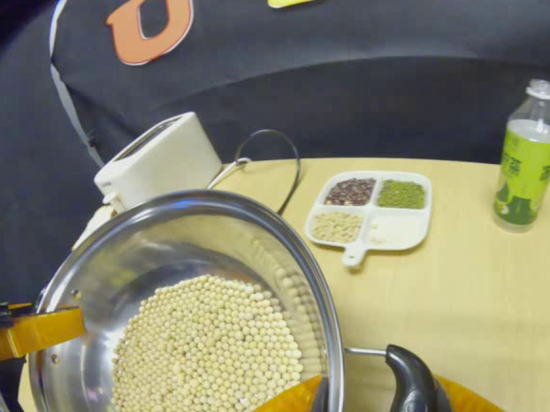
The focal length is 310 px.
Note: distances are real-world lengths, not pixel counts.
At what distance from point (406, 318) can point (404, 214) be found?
159 mm

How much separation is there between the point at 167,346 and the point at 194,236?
105mm

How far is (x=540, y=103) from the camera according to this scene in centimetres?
20.5

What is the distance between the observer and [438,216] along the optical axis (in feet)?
1.202

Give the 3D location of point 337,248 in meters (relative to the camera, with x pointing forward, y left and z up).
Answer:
(0.382, -0.079, -0.061)

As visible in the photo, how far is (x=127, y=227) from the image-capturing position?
0.776ft

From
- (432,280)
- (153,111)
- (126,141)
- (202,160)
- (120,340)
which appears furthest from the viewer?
(126,141)

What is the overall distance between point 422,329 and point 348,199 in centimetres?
23.5

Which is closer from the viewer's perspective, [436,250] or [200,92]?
[436,250]

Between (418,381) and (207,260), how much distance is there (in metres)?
0.193

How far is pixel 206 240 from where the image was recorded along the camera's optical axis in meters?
0.237

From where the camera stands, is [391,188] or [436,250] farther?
[391,188]

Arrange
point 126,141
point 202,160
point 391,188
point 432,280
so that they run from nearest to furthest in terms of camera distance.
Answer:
1. point 432,280
2. point 391,188
3. point 202,160
4. point 126,141

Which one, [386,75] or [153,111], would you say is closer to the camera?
[386,75]

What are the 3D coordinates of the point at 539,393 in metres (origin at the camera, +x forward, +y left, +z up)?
(0.142, -0.220, -0.181)

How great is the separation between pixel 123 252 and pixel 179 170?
327 mm

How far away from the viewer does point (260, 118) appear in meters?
0.667

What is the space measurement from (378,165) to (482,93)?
25.8cm

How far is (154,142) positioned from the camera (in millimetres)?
487

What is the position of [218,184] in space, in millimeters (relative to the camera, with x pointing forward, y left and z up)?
(623, 118, 52)

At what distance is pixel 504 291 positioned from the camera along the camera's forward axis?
24.3 centimetres

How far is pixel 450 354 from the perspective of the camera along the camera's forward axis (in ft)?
0.717

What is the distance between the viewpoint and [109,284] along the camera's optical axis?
0.249m
